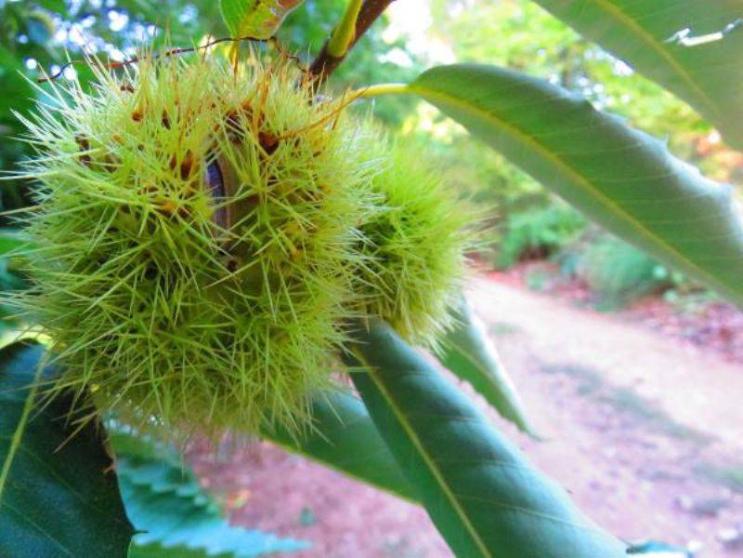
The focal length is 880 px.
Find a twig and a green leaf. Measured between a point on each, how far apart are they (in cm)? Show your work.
Twig: pixel (177, 52), depth ≈ 16.6 cm
Green leaf: pixel (347, 445), depth ≈ 22.0 cm
Offset in the image plane ≈ 9.0 cm
Depth offset = 22.0 - 16.6 = 5.4 cm
Distance = √(offset in the image plane² + depth offset²) = √(9.0² + 5.4²) = 10.5 cm
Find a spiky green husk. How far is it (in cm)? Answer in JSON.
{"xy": [194, 245], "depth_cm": 15.7}
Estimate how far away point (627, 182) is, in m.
0.201
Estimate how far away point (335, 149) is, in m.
0.168
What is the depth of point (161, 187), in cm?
15.6
